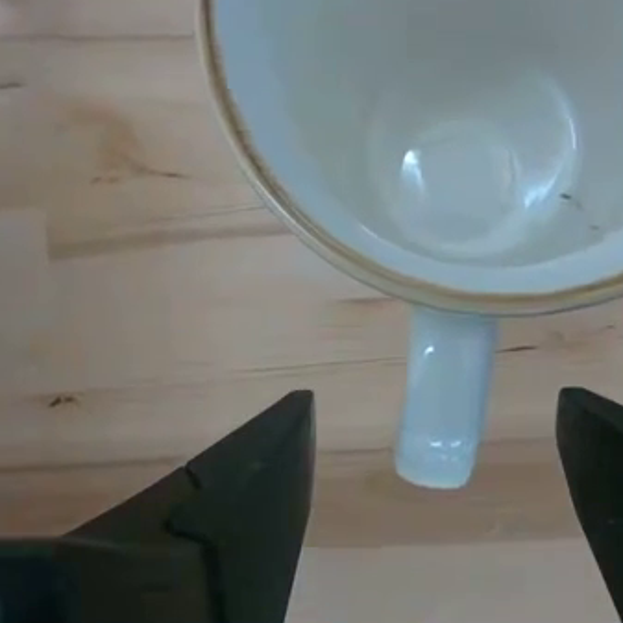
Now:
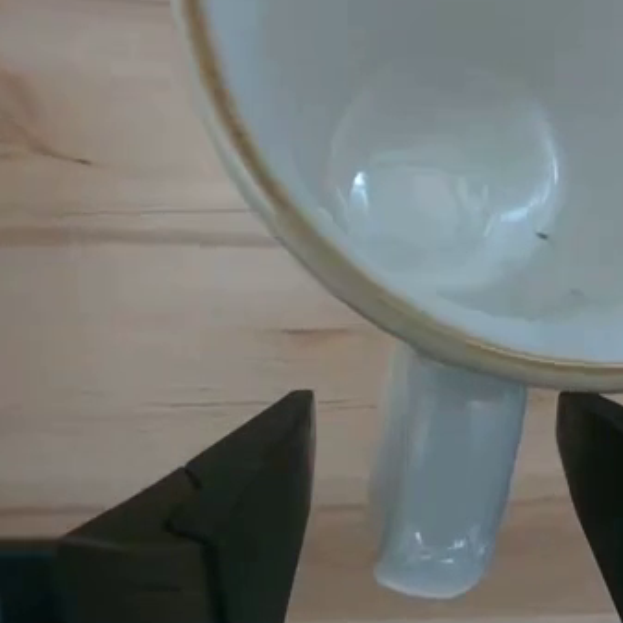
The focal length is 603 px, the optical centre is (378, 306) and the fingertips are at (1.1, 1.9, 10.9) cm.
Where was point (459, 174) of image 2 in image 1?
[493, 143]
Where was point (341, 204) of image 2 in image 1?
[381, 188]
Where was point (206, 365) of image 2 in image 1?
[283, 335]
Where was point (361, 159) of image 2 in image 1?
[406, 142]
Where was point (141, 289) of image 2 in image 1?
[228, 276]
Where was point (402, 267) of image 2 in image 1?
[450, 233]
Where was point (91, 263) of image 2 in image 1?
[188, 259]
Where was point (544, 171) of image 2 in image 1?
[563, 132]
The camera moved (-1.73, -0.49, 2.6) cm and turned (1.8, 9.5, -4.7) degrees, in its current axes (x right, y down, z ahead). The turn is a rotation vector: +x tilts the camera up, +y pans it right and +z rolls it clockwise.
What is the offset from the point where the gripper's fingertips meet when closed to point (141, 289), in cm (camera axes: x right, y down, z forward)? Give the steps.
Match in image 1: (228, 276)
Lens distortion: small
Without the rotation = (228, 276) rotated by (-1.8, -9.5, 4.7) degrees = (119, 277)
Shift in x = 119 - 141 = -22 px
Pixels from centre = 119 - 378 = -259 px
Depth = (focal length × move right - pixels from centre × move ahead) / shift = (603 × (-1.73) - (-259) × 2.6) / (-22) = (-1043.19 - (-673.4)) / (-22) = -369.79 / (-22) = 16.8 cm
Right of the camera = (x - centre x) × depth / focal length = (141 - 378) × 16.8 / 603 = -6.6 cm
Down from the camera = (y - centre y) × depth / focal length = (289 - 306) × 16.8 / 603 = -0.5 cm
From the fingertips = (right, down, depth) - fingertips = (-6.6, -0.5, 16.8) - (1.1, 1.9, 10.9) = (-7.7, -2.4, 5.9) cm
Is that point where the fingertips would close? no
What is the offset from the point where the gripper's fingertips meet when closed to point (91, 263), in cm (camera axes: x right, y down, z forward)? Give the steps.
Match in image 1: (188, 259)
Lens distortion: small, but there's too little parallax to triangulate reliably
Depth by eye ≈ 17.4 cm
Right of the camera = (x - centre x) × depth / focal length = (91 - 378) × 17.4 / 603 = -8.3 cm
Down from the camera = (y - centre y) × depth / focal length = (263 - 306) × 17.4 / 603 = -1.2 cm
From the fingertips = (right, down, depth) - fingertips = (-8.3, -1.2, 17.4) - (1.1, 1.9, 10.9) = (-9.4, -3.1, 6.5) cm
Is that point where the fingertips would close? no
